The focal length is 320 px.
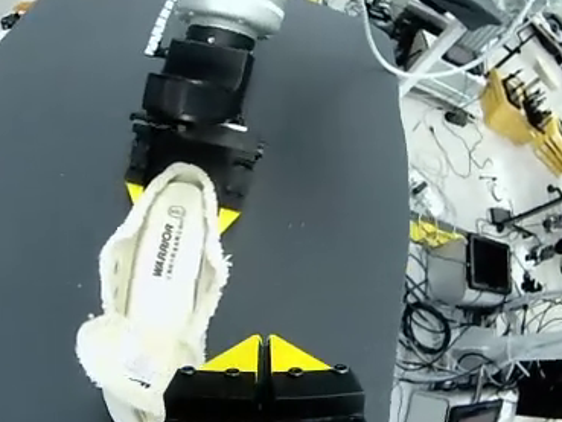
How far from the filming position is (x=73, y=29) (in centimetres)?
36.9

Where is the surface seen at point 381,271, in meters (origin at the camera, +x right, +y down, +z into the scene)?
(0.119, 0.071, 0.364)

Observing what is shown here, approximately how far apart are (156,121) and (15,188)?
7.74 inches

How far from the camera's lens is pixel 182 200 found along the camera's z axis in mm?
305

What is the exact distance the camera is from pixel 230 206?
29.9 centimetres

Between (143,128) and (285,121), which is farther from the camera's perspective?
(285,121)

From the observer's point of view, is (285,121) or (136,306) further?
(285,121)

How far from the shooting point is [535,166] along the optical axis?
186.9 cm

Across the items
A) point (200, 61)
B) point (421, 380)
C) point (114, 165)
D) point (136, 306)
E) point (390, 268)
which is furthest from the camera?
point (421, 380)

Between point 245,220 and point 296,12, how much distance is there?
0.393m

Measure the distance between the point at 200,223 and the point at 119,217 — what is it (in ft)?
0.296

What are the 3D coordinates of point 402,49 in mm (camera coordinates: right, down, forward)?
(693, -913, 1565)

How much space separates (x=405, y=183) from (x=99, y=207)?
15.03 inches

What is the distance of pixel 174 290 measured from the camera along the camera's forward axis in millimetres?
281

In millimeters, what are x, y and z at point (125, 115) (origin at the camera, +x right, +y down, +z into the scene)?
(-185, -117, 344)

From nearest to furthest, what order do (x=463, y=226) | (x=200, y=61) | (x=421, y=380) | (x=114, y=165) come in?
(x=200, y=61) → (x=114, y=165) → (x=421, y=380) → (x=463, y=226)

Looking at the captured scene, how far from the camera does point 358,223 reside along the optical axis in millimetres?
376

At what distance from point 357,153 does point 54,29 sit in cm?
51.2

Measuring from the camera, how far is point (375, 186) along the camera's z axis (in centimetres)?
40.1

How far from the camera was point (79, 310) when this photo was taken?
263mm

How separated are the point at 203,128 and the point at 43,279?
8.92 inches

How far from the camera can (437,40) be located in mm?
1185

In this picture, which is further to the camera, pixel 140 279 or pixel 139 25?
pixel 139 25
